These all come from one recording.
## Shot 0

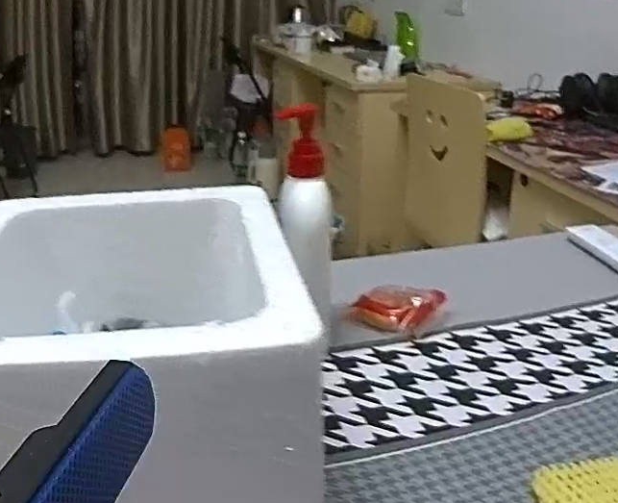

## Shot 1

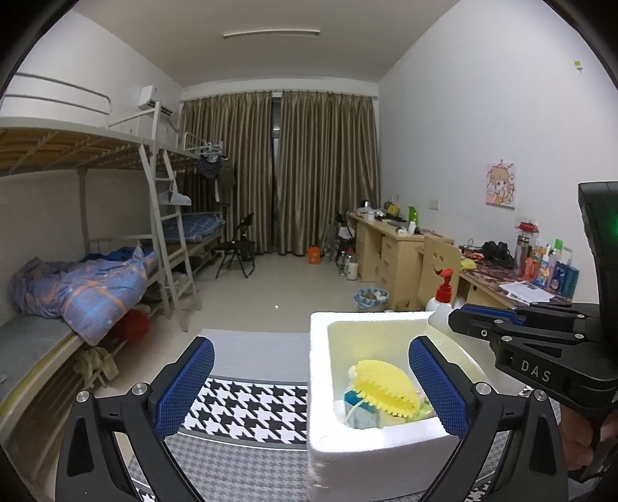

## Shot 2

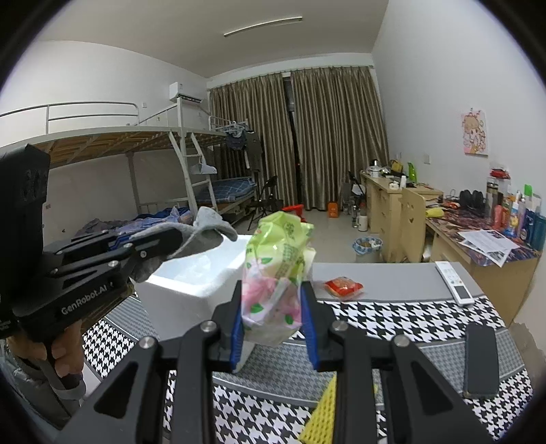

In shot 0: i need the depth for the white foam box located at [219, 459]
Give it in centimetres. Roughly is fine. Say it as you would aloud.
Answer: Twenty-three centimetres.
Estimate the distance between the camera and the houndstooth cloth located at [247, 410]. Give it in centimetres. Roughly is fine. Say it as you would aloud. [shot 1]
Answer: Thirty-one centimetres.
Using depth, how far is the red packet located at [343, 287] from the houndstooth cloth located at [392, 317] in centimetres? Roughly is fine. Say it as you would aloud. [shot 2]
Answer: Thirteen centimetres.
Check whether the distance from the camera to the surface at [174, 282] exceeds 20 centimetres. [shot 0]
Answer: Yes.
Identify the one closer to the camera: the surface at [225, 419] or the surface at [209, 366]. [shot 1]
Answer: The surface at [209, 366].
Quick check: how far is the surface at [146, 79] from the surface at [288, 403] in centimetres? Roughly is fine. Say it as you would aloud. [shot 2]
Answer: Three hundred seventy-six centimetres.
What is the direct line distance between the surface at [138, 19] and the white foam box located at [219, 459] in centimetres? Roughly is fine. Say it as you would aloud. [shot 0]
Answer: Three hundred seventy-five centimetres.
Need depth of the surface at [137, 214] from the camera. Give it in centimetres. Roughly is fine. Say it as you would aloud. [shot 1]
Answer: Two hundred forty-four centimetres.
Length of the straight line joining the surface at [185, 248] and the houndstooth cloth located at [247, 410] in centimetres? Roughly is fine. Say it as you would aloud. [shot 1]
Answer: One hundred eighty-eight centimetres.
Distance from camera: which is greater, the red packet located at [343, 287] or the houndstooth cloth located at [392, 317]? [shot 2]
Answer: The red packet.
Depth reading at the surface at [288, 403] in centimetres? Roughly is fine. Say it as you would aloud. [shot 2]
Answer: Twenty-one centimetres.
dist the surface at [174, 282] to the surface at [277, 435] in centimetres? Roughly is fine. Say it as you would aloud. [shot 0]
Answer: Sixteen centimetres.
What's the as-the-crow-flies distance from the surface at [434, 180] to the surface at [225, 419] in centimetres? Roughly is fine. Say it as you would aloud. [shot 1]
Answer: Two hundred fifty centimetres.
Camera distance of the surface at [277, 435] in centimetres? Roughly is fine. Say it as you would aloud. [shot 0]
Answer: Twenty-three centimetres.
